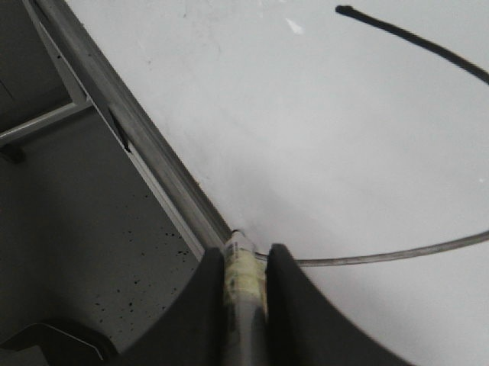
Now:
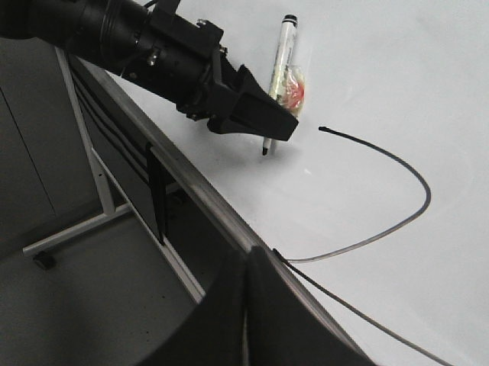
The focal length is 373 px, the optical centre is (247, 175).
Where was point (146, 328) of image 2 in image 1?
[129, 228]
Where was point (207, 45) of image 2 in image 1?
moved
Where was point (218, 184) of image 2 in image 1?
[153, 109]
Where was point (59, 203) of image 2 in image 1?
[15, 89]
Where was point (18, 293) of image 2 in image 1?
out of view
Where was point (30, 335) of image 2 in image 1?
out of view
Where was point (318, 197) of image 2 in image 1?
[323, 153]
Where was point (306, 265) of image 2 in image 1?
hidden
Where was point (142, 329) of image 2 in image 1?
[125, 229]
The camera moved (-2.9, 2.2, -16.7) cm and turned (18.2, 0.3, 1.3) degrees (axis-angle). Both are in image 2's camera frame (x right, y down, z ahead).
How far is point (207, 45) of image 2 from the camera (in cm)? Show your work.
In image 1: it moved, so can't triangulate
Estimated depth: about 26.8 cm
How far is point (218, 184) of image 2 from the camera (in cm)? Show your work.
In image 1: (153, 109)
Lens distortion: small
Corrected for the turn = (153, 109) rotated by (-18.2, -0.3, -1.3) degrees = (151, 231)
Parallax in x = 151 - 218 = -67 px
Pixels from centre = 151 - 247 = -96 px
Depth = (focal length * move right - pixels from centre * move ahead) / parallax = (373 * (-2.9) - (-96) * (-16.7)) / (-67) = (-1081.7 - 1603.2) / (-67) = -2684.9 / (-67) = 40.1 cm
